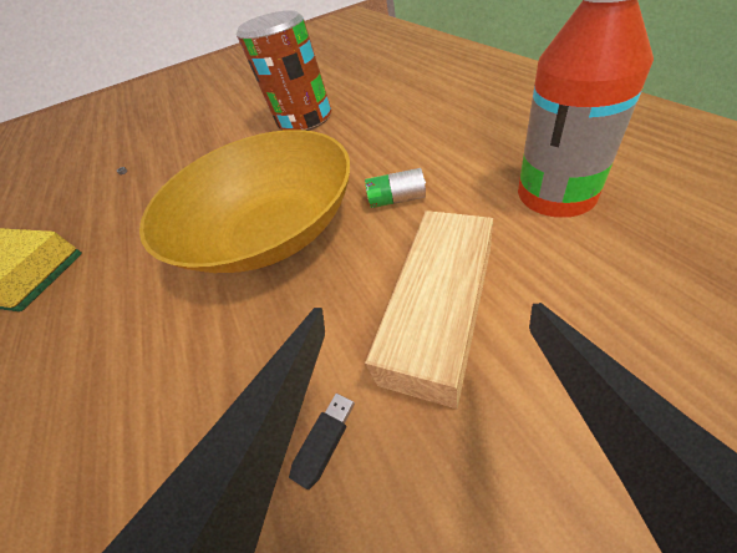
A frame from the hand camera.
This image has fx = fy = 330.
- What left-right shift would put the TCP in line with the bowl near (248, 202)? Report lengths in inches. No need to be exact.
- My estimate is 6 in left.
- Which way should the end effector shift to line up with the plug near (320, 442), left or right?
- Looks like left.
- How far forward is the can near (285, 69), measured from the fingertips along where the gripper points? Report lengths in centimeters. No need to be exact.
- I'd say 29 cm.
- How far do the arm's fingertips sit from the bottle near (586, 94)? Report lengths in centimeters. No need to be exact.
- Around 16 cm to the bottle near (586, 94).
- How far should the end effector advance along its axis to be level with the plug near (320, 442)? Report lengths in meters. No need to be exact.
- I'd say 0.01 m.
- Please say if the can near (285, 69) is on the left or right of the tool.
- Left, that's it.
